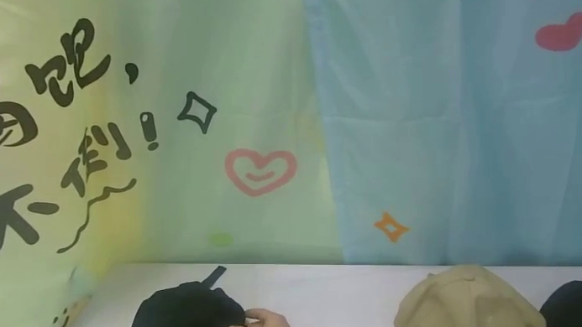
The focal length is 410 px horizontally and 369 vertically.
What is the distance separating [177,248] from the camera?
0.814m

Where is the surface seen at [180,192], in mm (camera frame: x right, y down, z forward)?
(-197, 58, 742)

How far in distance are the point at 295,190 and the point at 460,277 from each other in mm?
303

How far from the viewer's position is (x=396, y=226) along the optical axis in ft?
2.328

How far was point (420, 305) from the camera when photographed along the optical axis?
598 millimetres

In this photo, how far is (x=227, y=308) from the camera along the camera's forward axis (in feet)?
2.084

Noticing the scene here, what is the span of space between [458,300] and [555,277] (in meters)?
0.261

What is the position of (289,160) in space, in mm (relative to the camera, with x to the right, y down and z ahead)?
(-3, -5, 696)

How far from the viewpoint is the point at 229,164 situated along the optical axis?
69.5 cm

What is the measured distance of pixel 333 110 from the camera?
62.7cm

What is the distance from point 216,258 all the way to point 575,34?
2.314 feet

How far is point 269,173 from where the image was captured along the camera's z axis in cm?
70.5

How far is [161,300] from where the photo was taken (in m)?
0.629

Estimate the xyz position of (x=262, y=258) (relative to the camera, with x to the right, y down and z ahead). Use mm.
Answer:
(-56, 209, 808)

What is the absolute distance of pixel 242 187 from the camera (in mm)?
718

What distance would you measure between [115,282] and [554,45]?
85.4 cm
